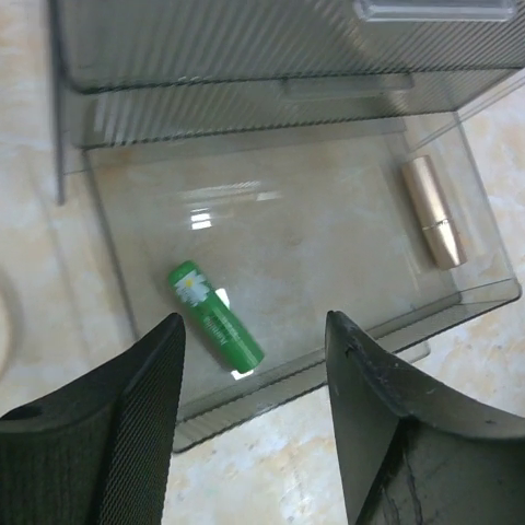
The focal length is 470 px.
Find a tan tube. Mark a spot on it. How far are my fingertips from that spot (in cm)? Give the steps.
Where the fingertips would meet: at (255, 324), depth ≈ 14.9 cm
Tan tube: at (429, 201), depth ≈ 33.0 cm
Forward = object depth - fingertip depth = 33.0 - 14.9 = 18.1 cm
Right of the fingertips ≈ 12.2 cm
Down from the fingertips ≈ -6.2 cm
Total distance = √(forward² + right² + down²) = √(18.1² + 12.2² + (-6.2)²) = 22.7 cm
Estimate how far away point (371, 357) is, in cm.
10.4
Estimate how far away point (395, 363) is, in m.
0.100
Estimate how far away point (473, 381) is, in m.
0.336
